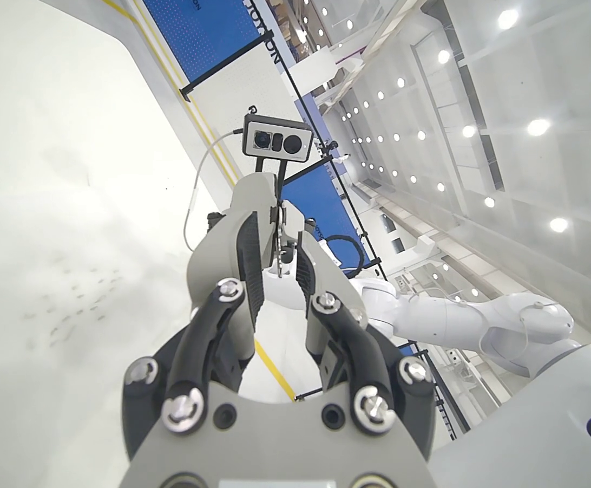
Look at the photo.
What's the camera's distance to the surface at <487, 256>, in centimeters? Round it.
roughly 712 cm
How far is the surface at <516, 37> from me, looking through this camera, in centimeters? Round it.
roughly 463 cm
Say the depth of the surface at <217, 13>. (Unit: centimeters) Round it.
roughly 249 cm
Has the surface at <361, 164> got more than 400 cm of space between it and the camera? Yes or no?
yes
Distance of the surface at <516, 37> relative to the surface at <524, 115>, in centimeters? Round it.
roughly 153 cm
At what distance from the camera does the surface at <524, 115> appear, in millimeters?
roughly 5218 mm
